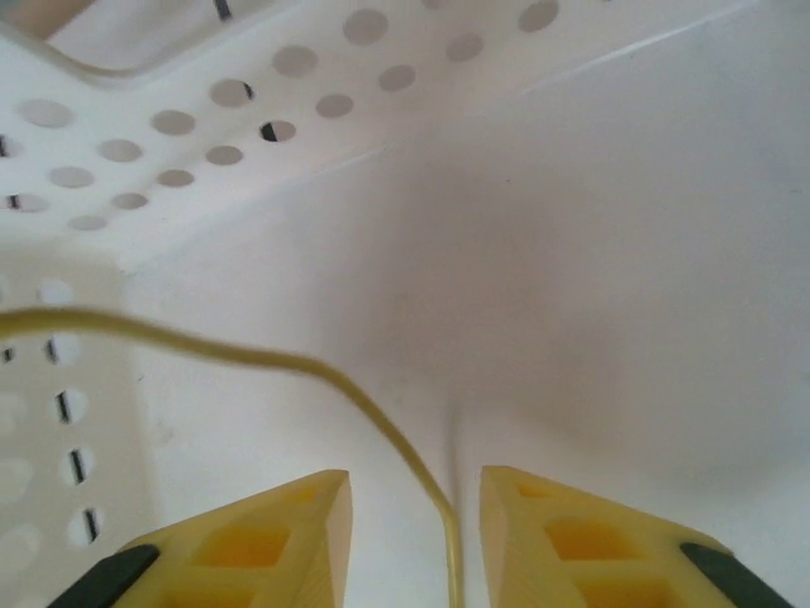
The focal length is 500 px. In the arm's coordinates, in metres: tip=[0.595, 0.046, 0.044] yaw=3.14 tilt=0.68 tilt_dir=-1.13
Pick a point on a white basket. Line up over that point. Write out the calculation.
White basket: pixel (229, 114)
Where the gripper would land: (446, 473)
Gap right in the picture ≈ -0.033 m
Gap up in the picture ≈ 0.075 m
Picture right, in the arm's axes = (cos(yaw), sin(yaw)) = (cos(3.14), sin(3.14)) = (-1.000, 0.002)
Picture up, in the arm's axes = (-sin(yaw), cos(yaw)) = (-0.002, -1.000)
Move = gap right × picture right + gap up × picture up = -0.033 × (-1.000, 0.002) + 0.075 × (-0.002, -1.000) = (0.033, -0.075) m
New position = tip + move = (0.595, 0.046) + (0.033, -0.075) = (0.628, -0.029) m
Length of the move = √(0.033² + (-0.075)²) = 0.082 m
Already lined up (within 0.02 m)? 0.082 ≥ 0.02, so no
